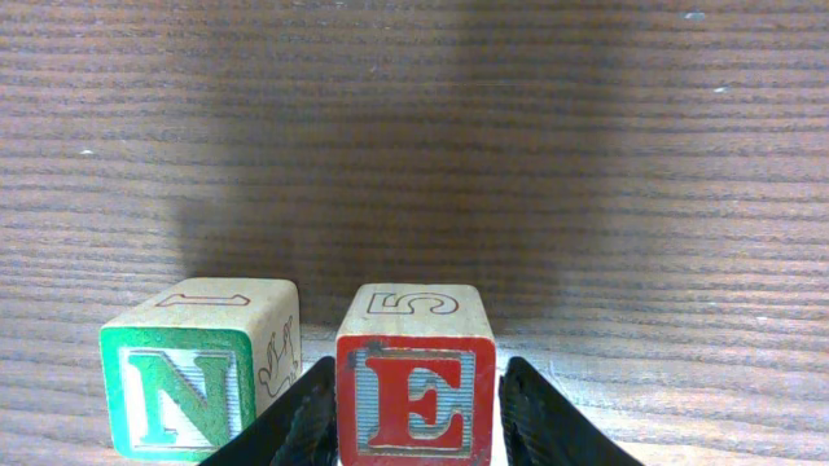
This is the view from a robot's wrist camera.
The arm's lateral step to align the jaws with the wooden cube located at [200, 350] is 4.0 centimeters left.
In the tool frame, the up-or-down offset from the tool line to the wooden cube located at [200, 350] is 1.8 centimeters up.
